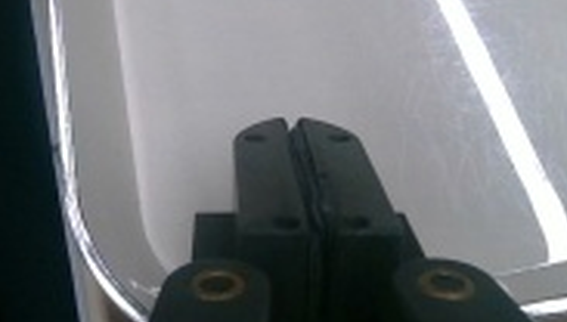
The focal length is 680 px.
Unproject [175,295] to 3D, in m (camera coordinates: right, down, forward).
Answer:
(-0.011, 0.014, 0.068)

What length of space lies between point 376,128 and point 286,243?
0.174 feet

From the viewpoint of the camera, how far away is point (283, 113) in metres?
0.127

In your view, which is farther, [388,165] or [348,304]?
[388,165]

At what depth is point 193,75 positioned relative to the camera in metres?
0.130

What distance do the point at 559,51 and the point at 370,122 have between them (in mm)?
40

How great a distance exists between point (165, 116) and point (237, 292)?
65 mm

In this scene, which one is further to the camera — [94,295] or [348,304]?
[94,295]

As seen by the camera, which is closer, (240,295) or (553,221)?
(240,295)

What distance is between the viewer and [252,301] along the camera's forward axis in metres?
0.068

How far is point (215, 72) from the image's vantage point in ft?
0.426

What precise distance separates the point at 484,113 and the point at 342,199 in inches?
2.12

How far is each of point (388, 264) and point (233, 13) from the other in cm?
7.4

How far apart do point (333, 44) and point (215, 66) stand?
0.023 meters

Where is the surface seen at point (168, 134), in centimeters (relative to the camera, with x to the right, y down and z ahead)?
(-2.2, -0.5, 12.6)

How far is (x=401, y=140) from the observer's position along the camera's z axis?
0.125 metres

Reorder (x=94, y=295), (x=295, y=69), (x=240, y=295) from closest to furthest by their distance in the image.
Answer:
(x=240, y=295), (x=94, y=295), (x=295, y=69)

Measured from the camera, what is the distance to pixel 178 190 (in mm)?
110

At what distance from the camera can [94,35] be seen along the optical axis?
0.434ft

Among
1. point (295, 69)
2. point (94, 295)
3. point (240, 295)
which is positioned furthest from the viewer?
point (295, 69)

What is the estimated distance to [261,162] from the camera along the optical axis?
0.092 metres

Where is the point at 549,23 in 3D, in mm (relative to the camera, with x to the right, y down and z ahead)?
(52, -27, 134)

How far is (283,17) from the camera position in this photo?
0.134 metres
